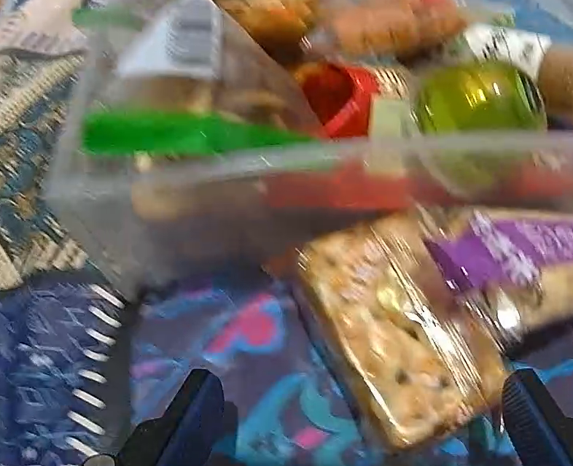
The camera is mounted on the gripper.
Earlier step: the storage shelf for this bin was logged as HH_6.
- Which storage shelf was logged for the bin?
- Shelf HH_6
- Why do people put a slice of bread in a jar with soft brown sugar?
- The bread's moisture helps keep the sugar from hardening into lumps.
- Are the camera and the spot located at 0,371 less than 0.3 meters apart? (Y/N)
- Y
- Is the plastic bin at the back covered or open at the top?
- It is open at the top, with items showing inside.
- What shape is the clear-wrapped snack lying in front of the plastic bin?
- It is roughly rectangular and flat.
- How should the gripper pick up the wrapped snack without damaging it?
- It should grip the snack gently by its sides, since squeezing hard could crush it.
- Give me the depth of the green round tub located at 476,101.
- About 0.142 meters
